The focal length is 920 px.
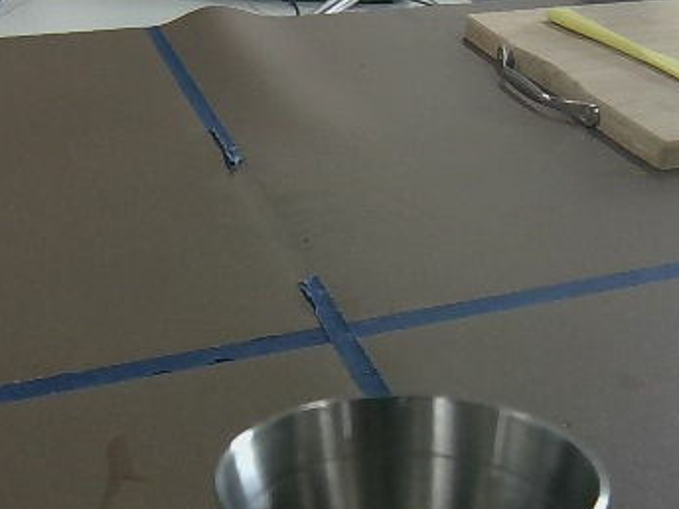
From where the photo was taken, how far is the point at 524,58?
607 mm

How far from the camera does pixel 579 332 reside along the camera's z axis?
1.180ft

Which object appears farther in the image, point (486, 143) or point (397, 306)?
point (486, 143)

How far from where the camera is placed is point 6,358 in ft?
1.096

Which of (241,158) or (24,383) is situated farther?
(241,158)

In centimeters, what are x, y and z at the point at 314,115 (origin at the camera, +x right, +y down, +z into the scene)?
(-1.5, -8.2, 54.2)

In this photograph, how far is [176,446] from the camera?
11.68 inches

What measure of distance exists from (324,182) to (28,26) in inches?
26.38

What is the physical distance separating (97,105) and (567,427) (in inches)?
13.95

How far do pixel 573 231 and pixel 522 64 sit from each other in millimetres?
211

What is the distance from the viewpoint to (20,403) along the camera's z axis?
1.025ft

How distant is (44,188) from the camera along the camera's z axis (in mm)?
451

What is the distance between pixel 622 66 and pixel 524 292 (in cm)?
26.3

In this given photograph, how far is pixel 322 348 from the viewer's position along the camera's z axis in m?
0.345

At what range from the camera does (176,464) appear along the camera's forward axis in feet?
0.950

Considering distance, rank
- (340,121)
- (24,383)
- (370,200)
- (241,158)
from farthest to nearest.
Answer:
(340,121), (241,158), (370,200), (24,383)

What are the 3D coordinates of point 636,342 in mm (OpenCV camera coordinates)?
(115, 34, 356)

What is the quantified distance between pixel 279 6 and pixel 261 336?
0.799 m

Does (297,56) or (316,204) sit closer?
(316,204)

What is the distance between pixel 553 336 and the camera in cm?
35.8

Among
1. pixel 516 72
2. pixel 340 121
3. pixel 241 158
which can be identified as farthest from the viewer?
pixel 516 72

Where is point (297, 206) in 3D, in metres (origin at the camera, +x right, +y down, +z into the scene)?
(-0.020, -0.023, 0.444)

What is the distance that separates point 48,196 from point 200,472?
21.0 centimetres
